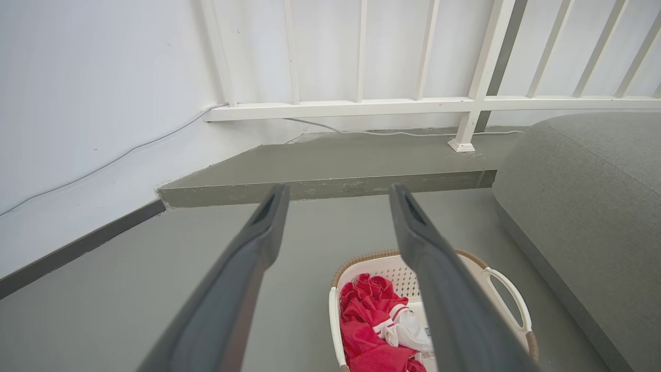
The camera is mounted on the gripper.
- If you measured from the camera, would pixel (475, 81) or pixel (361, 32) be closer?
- Should be pixel (361, 32).
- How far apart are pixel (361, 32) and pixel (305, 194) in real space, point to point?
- Best guess: 481 millimeters.
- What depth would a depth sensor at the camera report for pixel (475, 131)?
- Pixel (475, 131) sits about 1042 millimeters away.
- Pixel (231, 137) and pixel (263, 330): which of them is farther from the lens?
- It would be pixel (231, 137).
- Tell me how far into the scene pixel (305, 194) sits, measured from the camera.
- Maybe 782 millimeters.
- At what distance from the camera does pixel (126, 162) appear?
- That's 636 millimeters.
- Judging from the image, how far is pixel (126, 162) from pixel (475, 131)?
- The distance is about 1219 millimeters.
